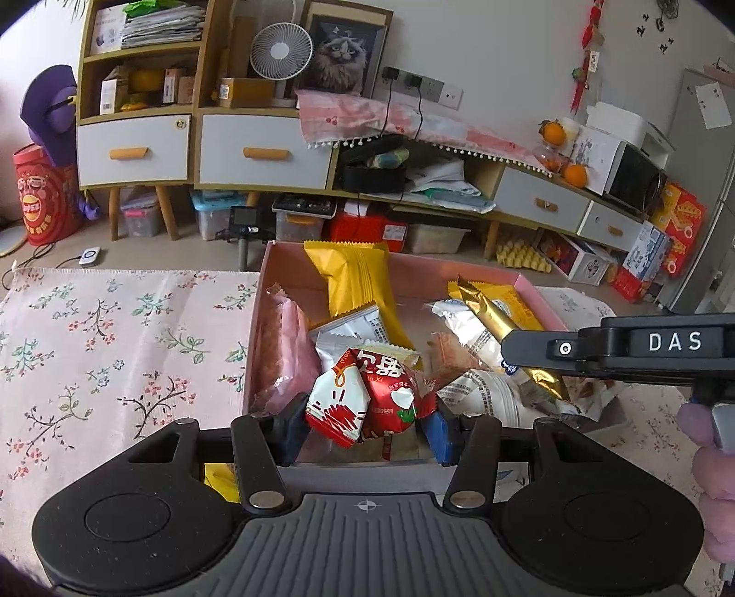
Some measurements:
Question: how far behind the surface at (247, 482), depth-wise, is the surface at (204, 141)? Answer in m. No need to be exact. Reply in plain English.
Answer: In this image, the surface at (204, 141) is behind the surface at (247, 482) by roughly 0.67 m.

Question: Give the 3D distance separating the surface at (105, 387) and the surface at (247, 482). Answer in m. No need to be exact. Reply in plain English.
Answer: The 3D distance between the surface at (105, 387) and the surface at (247, 482) comes to 0.19 m.

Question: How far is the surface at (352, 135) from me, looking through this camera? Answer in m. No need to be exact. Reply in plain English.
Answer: Measured from the camera, the surface at (352, 135) is 0.83 m away.

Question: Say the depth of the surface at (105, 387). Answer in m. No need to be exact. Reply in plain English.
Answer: The estimated depth of the surface at (105, 387) from the camera is 0.18 m.

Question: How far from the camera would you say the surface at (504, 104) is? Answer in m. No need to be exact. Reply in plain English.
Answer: The camera sees the surface at (504, 104) at a depth of 1.08 m.

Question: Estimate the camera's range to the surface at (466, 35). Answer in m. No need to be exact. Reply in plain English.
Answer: The surface at (466, 35) has a depth from the camera of 0.88 m.

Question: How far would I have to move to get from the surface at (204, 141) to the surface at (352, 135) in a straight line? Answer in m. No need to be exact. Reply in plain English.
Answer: The direct distance between the surface at (204, 141) and the surface at (352, 135) works out to 0.40 m.

